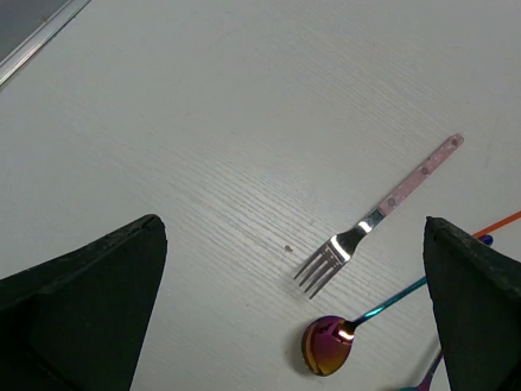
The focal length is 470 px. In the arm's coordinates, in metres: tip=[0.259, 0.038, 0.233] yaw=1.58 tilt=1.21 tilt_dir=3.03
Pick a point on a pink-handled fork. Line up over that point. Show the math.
Pink-handled fork: pixel (383, 212)
Spot straight below the gripper: (216, 282)
Offset right in the picture ~ 0.139 m
Offset up in the picture ~ 0.063 m
Picture right, in the arm's axes = (cos(yaw), sin(yaw)) = (cos(1.58), sin(1.58)) = (-0.009, 1.000)
Picture up, in the arm's axes = (-sin(yaw), cos(yaw)) = (-1.000, -0.009)
Move = offset right * picture right + offset up * picture up = 0.139 * (-0.009, 1.000) + 0.063 * (-1.000, -0.009) = (-0.064, 0.138) m
Goal = tip + move = (0.259, 0.038) + (-0.064, 0.138) = (0.195, 0.176) m
Length of the move = sqrt((-0.064)**2 + 0.138**2) = 0.152 m
Lined up before the move (within 0.02 m)? 0.152 >= 0.02, so no
